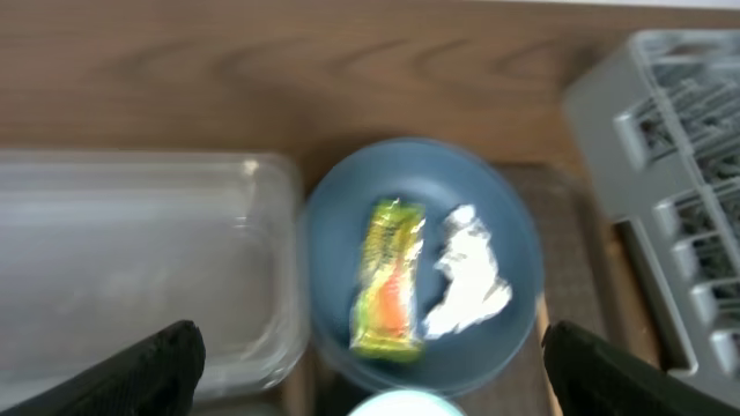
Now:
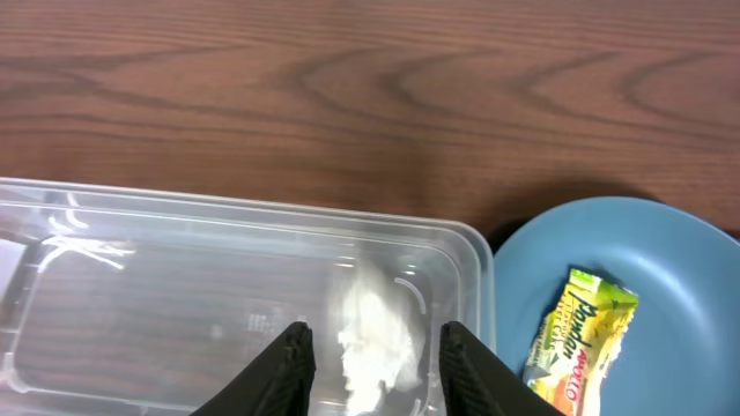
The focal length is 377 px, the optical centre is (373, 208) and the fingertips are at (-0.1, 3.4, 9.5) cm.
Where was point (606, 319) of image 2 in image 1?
[407, 228]
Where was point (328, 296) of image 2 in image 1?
[179, 249]
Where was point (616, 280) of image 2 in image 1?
[410, 198]
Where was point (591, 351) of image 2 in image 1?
[401, 254]
